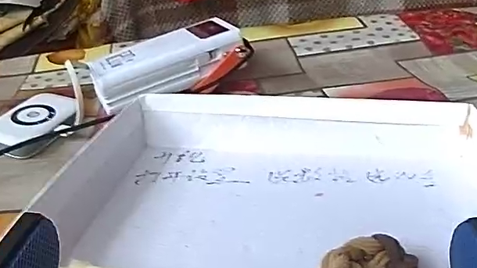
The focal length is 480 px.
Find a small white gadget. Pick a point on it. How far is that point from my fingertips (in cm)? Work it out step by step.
Where the fingertips would meet: pixel (252, 216), depth ≈ 13.1 cm
Small white gadget: pixel (170, 62), depth ≈ 44.4 cm
Ahead = object depth - fingertip depth = 44.4 - 13.1 = 31.3 cm
Right of the fingertips ≈ -7.6 cm
Down from the fingertips ≈ -6.2 cm
Straight-line distance = √(ahead² + right² + down²) = √(31.3² + (-7.6)² + (-6.2)²) = 32.8 cm
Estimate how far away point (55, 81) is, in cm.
50.3
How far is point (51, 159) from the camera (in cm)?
35.4
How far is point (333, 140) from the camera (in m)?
0.34
